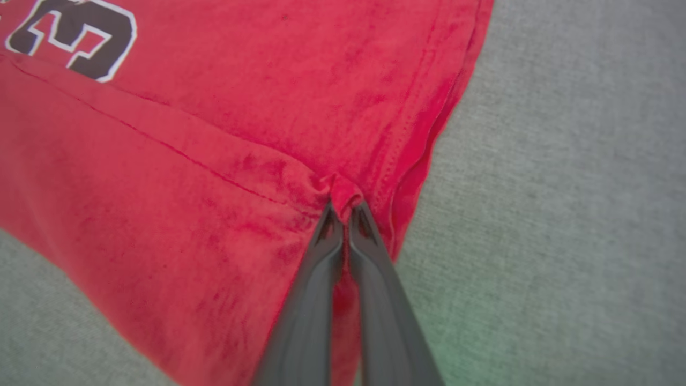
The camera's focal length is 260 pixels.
Q: What is the Euclidean distance between the surface at (311, 127) and the surface at (450, 278)? Tell me briefly.
A: Around 0.078 m, point to point.
Q: closer one? the surface at (111, 86) / the surface at (263, 326)
Tell me briefly.
A: The closer one is the surface at (263, 326).
Q: In the actual world, the surface at (489, 338) is how far from the surface at (263, 326)? Tell me briefly.
A: My estimate is 0.079 m.
Q: What's the depth to the surface at (393, 150)? Tell me briefly.
A: The depth is 0.102 m.
Q: Find the depth of the surface at (489, 338). Tell me briefly.
A: I'd estimate 0.089 m.
Q: distance camera the surface at (311, 127)
Tell me briefly.
A: Roughly 0.108 m from the viewpoint.
